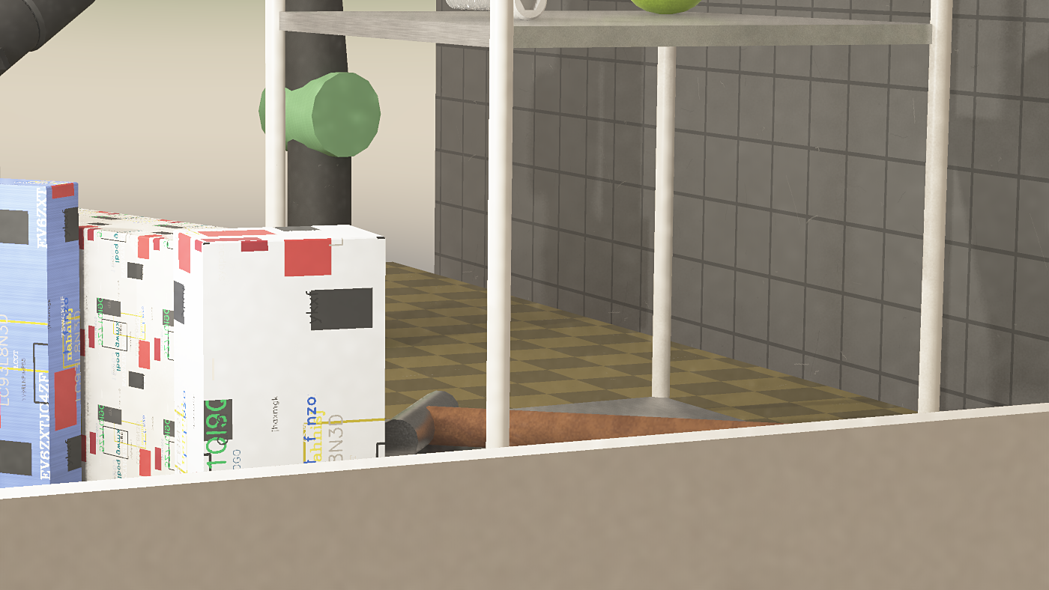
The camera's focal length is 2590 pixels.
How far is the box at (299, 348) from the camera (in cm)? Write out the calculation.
Actual size ≈ 11.6 cm
Endpoints: (174, 349), (384, 348)
Apparent size = √((384 - 174)² + (349 - 348)²) = 210 px
Depth = focal length · actual size / apparent size = 2590 · 11.6 / 210 = 143.1 cm
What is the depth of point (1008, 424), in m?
1.24
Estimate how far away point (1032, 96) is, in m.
1.83
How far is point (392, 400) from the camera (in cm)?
190.5
